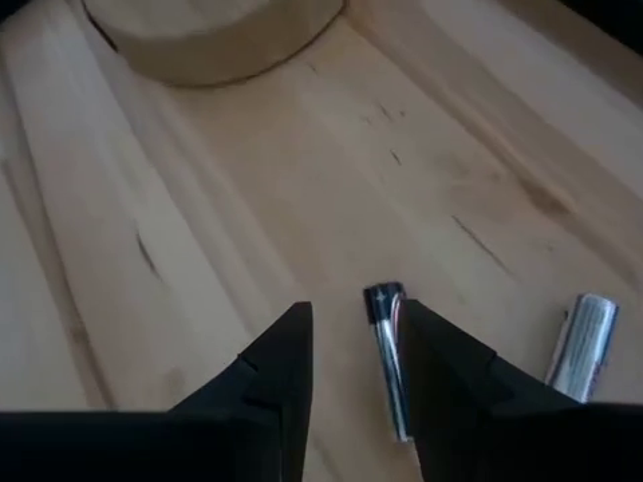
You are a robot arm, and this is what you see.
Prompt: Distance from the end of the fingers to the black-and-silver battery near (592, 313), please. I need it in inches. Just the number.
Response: 3.1

